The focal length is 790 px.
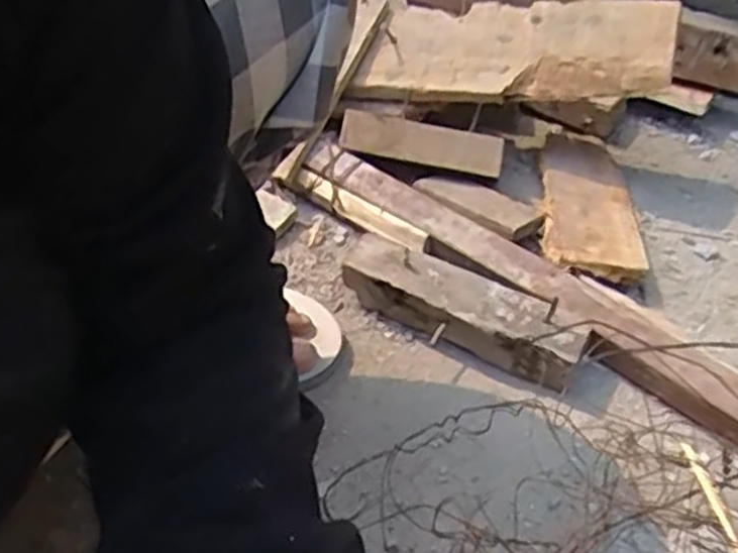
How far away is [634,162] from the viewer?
32.68 inches

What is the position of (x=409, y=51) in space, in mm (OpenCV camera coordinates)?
(41, -227, 803)

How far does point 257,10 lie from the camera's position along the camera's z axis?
35.1 centimetres

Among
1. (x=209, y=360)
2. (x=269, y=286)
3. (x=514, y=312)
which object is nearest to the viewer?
(x=209, y=360)

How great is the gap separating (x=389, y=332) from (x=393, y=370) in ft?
0.13

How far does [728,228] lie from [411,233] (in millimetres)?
306

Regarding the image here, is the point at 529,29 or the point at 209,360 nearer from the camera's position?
the point at 209,360

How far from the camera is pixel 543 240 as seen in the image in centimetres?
69.2

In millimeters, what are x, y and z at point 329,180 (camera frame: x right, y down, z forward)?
(-36, -89, 735)

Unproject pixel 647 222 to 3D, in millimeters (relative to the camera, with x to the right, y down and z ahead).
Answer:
(269, -52, 756)

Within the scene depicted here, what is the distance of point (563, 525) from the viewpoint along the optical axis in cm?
51.8

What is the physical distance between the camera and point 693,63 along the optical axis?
86.3cm

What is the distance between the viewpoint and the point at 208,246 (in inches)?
11.79

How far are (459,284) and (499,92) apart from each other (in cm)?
22.8

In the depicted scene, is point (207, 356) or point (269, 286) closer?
point (207, 356)

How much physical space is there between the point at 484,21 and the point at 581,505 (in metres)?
0.49

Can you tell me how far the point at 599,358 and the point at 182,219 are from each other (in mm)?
429

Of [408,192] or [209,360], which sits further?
[408,192]

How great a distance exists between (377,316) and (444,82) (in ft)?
0.86

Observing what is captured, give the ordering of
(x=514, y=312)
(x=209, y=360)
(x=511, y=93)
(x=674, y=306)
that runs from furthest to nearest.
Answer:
(x=511, y=93) > (x=674, y=306) > (x=514, y=312) > (x=209, y=360)

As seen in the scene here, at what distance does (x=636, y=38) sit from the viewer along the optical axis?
2.379 feet

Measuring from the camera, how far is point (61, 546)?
0.51 metres

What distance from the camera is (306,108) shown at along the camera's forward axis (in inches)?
15.13
